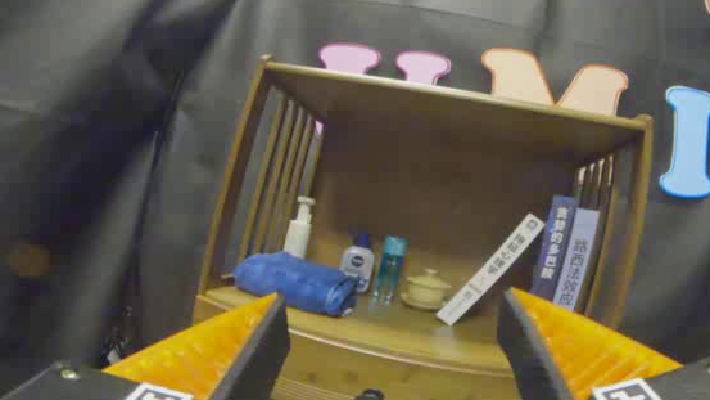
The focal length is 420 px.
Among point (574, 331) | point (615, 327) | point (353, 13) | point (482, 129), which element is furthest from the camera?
point (353, 13)

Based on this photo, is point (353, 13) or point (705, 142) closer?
point (705, 142)

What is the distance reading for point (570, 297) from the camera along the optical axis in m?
0.504

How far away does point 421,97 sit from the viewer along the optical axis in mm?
540

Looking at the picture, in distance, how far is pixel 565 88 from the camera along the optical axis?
808mm

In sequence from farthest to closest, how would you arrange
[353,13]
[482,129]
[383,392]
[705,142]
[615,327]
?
1. [353,13]
2. [705,142]
3. [482,129]
4. [383,392]
5. [615,327]

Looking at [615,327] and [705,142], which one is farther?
[705,142]

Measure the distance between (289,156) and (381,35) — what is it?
0.465 meters

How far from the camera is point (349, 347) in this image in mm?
501

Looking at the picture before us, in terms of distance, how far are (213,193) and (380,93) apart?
0.497 metres

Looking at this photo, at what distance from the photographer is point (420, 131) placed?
73.6 cm

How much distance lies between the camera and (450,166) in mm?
809

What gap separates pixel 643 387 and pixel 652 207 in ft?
2.876

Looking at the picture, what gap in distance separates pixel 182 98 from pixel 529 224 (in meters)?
0.802

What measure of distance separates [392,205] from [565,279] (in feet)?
1.303

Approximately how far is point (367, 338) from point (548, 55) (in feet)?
2.557

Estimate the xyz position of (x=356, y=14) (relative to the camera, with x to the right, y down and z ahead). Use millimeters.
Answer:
(-6, -530, 963)

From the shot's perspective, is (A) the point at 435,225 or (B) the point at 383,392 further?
(A) the point at 435,225

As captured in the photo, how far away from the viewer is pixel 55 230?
669mm

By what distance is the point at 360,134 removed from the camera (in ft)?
2.795

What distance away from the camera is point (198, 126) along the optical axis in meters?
0.901

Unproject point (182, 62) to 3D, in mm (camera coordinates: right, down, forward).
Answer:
(-420, -356, 894)

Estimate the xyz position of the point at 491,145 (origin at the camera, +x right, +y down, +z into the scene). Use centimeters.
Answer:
(24.7, -10.9, 72.9)
